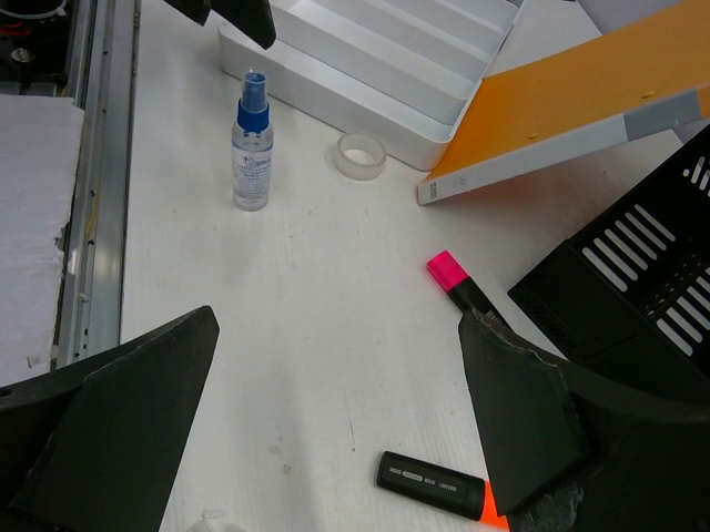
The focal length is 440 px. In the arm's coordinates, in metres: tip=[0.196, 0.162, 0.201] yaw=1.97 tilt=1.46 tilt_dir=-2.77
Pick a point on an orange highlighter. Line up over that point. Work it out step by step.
Orange highlighter: pixel (430, 483)
Where the gripper would land: (281, 435)
Gap right in the picture ≈ 0.102 m
Gap up in the picture ≈ -0.029 m
Picture right, in the arm's axes = (cos(yaw), sin(yaw)) = (cos(1.97), sin(1.97)) = (-0.389, 0.921)
Picture up, in the arm's axes = (-sin(yaw), cos(yaw)) = (-0.921, -0.389)
Move = gap right · picture right + gap up · picture up = 0.102 · (-0.389, 0.921) + (-0.029) · (-0.921, -0.389) = (-0.013, 0.105) m
Goal = tip + move = (0.196, 0.162) + (-0.013, 0.105) = (0.183, 0.267) m
Length of the move = √((-0.013)² + 0.105²) = 0.106 m
Lined up before moving (within 0.02 m)? 0.106 ≥ 0.02, so no
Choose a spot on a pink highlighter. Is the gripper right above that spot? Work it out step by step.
Pink highlighter: pixel (453, 273)
Where the gripper would land: (281, 435)
Gap right in the picture ≈ 0.134 m
Gap up in the picture ≈ 0.141 m
Picture right, in the arm's axes = (cos(yaw), sin(yaw)) = (cos(1.97), sin(1.97)) = (-0.389, 0.921)
Picture up, in the arm's axes = (-sin(yaw), cos(yaw)) = (-0.921, -0.389)
Move = gap right · picture right + gap up · picture up = 0.134 · (-0.389, 0.921) + 0.141 · (-0.921, -0.389) = (-0.182, 0.069) m
Goal = tip + move = (0.196, 0.162) + (-0.182, 0.069) = (0.014, 0.231) m
Length of the move = √((-0.182)² + 0.069²) = 0.195 m
Lined up (within 0.02 m)? 0.195 ≥ 0.02, so no
